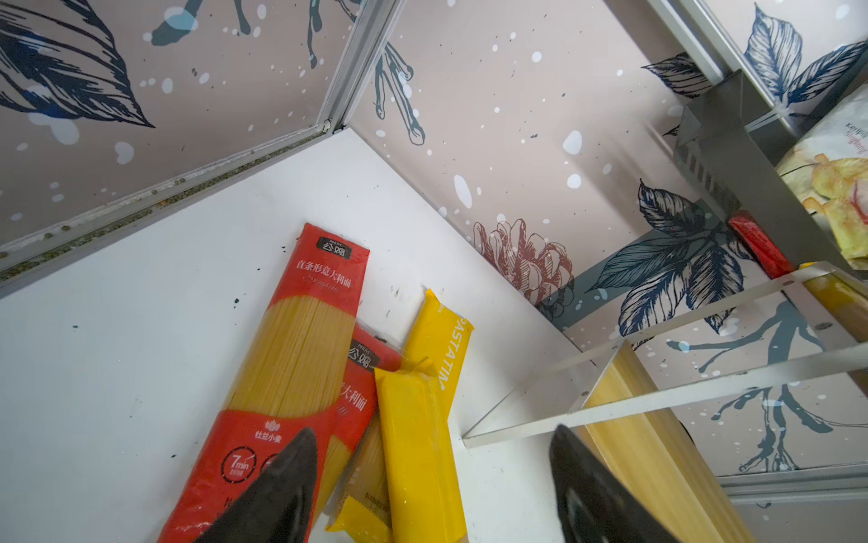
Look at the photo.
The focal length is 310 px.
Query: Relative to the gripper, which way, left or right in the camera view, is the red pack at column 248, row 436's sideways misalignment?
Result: Left.
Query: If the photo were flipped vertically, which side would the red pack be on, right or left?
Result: Left.
